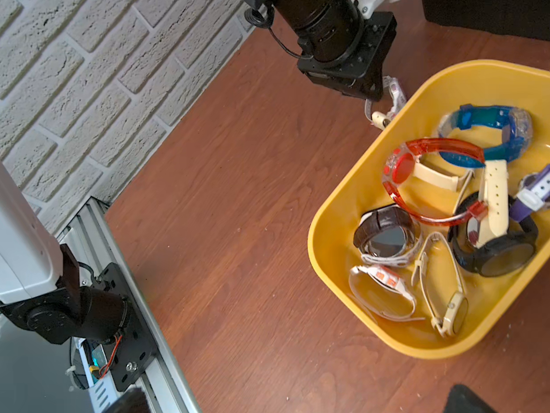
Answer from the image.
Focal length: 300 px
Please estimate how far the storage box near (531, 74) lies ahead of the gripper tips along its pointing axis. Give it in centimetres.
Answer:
22.1 centimetres
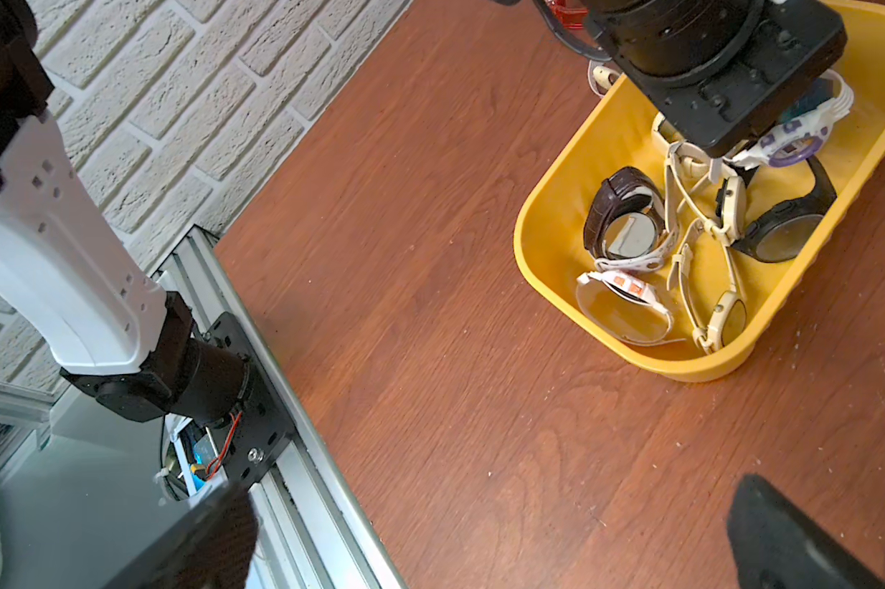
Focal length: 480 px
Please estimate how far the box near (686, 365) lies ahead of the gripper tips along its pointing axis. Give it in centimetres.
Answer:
12.5 centimetres
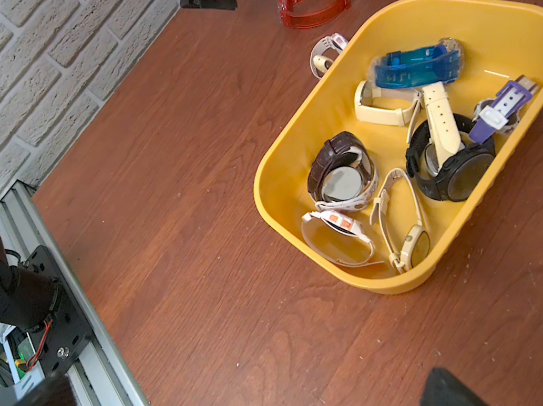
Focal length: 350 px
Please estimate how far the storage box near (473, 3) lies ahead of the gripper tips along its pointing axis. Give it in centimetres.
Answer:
26.9 centimetres
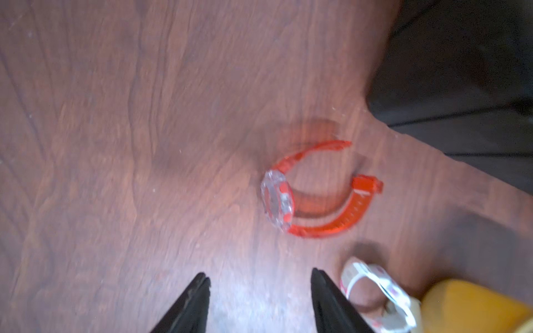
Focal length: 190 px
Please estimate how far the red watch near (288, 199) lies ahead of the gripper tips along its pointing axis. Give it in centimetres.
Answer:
4.4 centimetres
